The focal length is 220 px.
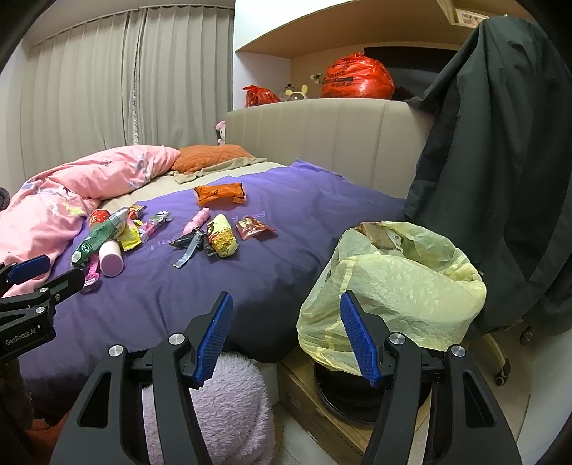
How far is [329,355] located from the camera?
0.215m

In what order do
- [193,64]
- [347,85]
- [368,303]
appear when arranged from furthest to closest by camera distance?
[193,64]
[347,85]
[368,303]

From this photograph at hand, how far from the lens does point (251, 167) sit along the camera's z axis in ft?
3.339

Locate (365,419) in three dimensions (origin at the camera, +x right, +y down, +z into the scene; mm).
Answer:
(127, 291, 253)

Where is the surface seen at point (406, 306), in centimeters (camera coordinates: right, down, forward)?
(11.0, 6.1, 17.6)

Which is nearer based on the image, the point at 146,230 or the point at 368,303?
the point at 368,303

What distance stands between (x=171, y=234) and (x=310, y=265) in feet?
1.010

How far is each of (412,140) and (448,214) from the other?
309mm

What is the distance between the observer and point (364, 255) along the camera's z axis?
23.1 cm

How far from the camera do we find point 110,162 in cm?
66.2

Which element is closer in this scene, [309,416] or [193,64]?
[309,416]

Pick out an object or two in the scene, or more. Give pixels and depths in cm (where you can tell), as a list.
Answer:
- black jacket [493,178]
- fluffy lilac cushion [222,400]: 21.8 cm
- yellow bag [393,286]: 19.3 cm

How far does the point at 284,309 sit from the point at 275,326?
0.090 ft

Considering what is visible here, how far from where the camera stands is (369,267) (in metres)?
0.216

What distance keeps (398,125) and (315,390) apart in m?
0.756

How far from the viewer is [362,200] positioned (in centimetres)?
59.2

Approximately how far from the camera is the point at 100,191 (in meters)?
0.619

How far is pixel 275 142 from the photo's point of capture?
1086 mm
